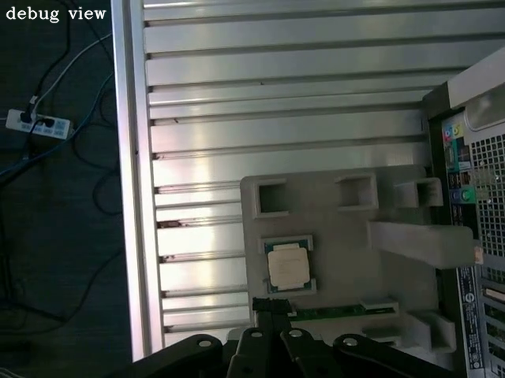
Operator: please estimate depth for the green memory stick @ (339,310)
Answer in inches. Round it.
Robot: roughly 14 in
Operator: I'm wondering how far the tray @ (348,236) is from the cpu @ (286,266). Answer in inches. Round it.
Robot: roughly 3 in
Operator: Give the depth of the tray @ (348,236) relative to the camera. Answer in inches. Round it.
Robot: roughly 14 in
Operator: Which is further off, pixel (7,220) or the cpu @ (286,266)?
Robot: pixel (7,220)
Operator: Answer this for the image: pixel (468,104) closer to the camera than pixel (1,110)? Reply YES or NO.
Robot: YES
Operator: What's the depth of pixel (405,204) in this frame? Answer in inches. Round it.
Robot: roughly 13 in
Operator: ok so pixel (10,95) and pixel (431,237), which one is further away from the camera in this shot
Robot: pixel (10,95)
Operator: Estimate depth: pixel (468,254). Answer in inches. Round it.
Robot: roughly 9 in
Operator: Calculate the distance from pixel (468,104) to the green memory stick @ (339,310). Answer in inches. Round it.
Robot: roughly 10 in
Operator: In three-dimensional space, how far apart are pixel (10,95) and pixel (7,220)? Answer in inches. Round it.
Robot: roughly 19 in
